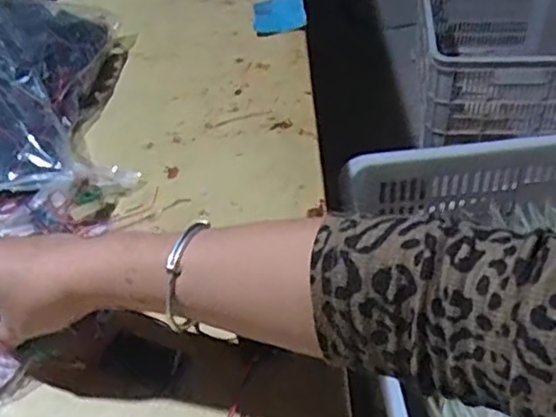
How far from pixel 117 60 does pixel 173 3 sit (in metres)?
0.16

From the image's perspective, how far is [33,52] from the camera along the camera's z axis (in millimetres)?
690

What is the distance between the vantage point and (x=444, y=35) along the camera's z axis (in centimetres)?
231.0

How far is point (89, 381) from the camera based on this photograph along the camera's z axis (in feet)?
1.61

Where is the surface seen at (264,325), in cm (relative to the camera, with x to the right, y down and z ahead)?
(-0.8, 6.5, 36.5)

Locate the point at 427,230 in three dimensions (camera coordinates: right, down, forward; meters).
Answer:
(0.072, 0.011, 0.317)

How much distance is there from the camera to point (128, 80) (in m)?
0.75

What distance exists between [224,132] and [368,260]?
0.41 m

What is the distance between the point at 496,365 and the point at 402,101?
1.85m

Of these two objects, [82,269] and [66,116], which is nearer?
[82,269]

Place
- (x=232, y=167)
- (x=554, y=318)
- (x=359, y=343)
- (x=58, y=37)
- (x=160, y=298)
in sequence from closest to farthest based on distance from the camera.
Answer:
1. (x=554, y=318)
2. (x=359, y=343)
3. (x=160, y=298)
4. (x=232, y=167)
5. (x=58, y=37)

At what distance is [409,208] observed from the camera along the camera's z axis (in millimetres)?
860

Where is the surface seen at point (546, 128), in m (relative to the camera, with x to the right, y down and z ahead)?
(0.703, -0.209, 1.726)

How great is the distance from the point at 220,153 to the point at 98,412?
29.9 cm

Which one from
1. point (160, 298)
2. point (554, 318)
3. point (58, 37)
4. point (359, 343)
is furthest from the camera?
point (58, 37)

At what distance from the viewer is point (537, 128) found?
1739 millimetres

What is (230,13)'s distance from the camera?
0.88 m

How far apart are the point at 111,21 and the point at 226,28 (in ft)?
0.48

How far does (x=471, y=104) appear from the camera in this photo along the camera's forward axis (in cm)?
169.0

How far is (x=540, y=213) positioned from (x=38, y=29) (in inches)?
25.50

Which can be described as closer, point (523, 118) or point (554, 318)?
point (554, 318)

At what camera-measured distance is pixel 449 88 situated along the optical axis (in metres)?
1.65
